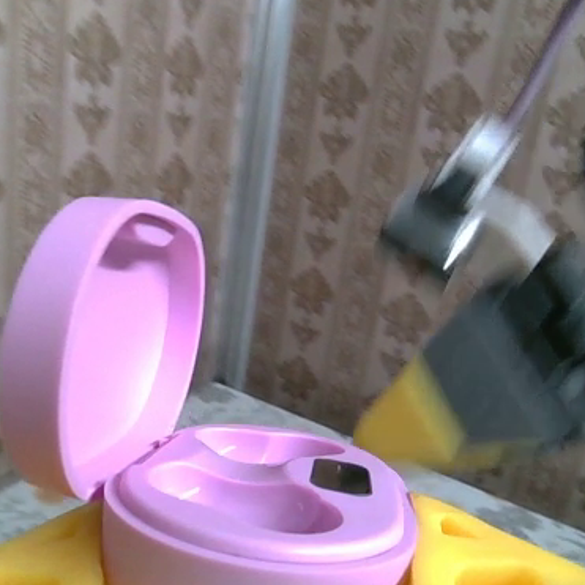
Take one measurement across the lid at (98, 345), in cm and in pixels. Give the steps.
True span ≈ 3.8 cm
Opposite edges: (62, 492), (135, 200)
Apparent span = √((135 − 62)² + (492 − 200)²) = 301 px
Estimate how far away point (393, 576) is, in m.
0.067
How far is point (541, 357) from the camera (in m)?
0.219
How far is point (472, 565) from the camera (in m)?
0.069
